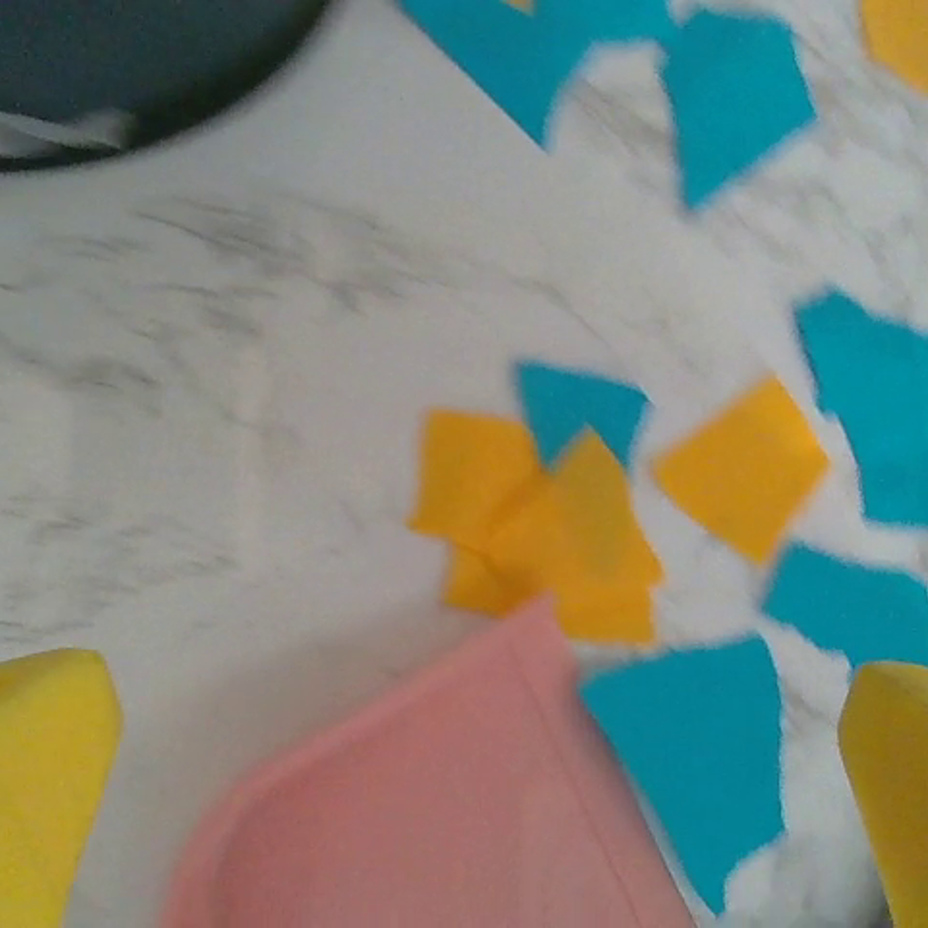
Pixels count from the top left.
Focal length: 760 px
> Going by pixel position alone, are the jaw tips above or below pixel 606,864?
above
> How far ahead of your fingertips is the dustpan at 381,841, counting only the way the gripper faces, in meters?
0.057 meters
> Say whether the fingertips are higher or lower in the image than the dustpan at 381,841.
higher
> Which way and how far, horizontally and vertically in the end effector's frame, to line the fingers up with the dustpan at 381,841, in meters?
0.027 meters left; 0.116 meters down
